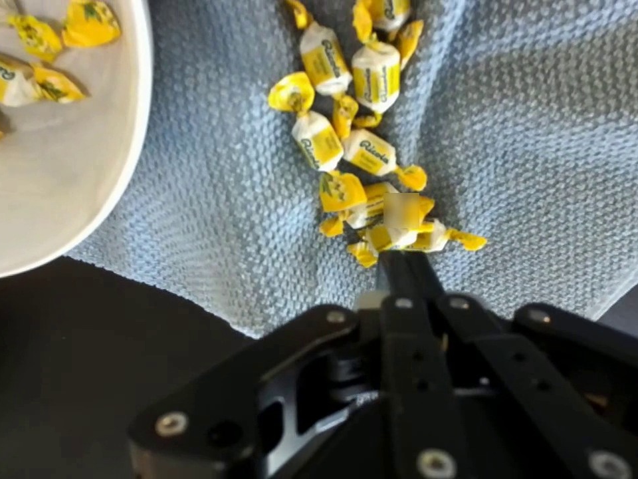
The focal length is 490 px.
Find the distance between point (576,256) and the camera. I need it in centimeters. Reply in plain English.
Maybe 25.0 cm.
Out of point (163,113) and point (134,64), which one is the farther away? Reply in plain English.
Point (163,113) is more distant.
How far apart, point to point, are point (576,256) and point (134,64), in centimeters? Reply in plain English.
22.4 cm
